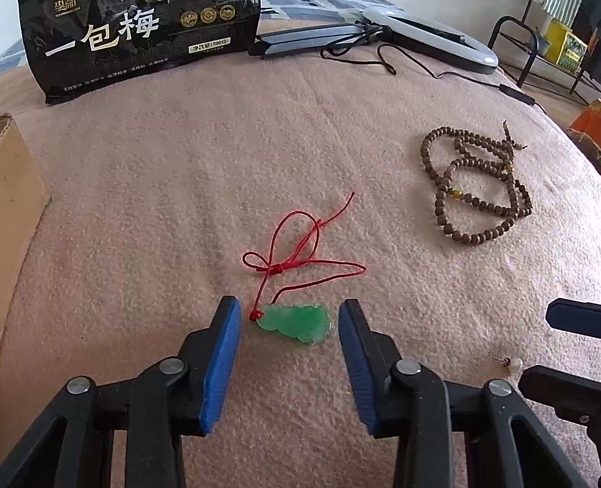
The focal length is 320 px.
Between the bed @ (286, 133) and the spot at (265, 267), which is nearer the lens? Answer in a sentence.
Comparing the spot at (265, 267) with the bed @ (286, 133), the nearer to the camera is the spot at (265, 267).
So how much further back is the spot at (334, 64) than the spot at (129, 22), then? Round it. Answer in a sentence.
Measured from the camera, the spot at (334, 64) sits behind the spot at (129, 22) by 9 cm.
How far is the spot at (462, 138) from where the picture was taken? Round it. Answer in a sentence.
In camera coordinates, the spot at (462, 138) has a depth of 24 cm.
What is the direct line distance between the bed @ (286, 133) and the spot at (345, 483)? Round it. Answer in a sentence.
The 3D distance between the bed @ (286, 133) and the spot at (345, 483) comes to 21 cm.
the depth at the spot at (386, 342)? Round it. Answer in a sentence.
The camera sees the spot at (386, 342) at a depth of 9 cm.
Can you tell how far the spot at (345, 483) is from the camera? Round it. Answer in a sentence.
The image puts the spot at (345, 483) at a depth of 10 cm.
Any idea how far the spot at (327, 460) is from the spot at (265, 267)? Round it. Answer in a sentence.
The distance of the spot at (327, 460) from the spot at (265, 267) is about 9 cm.
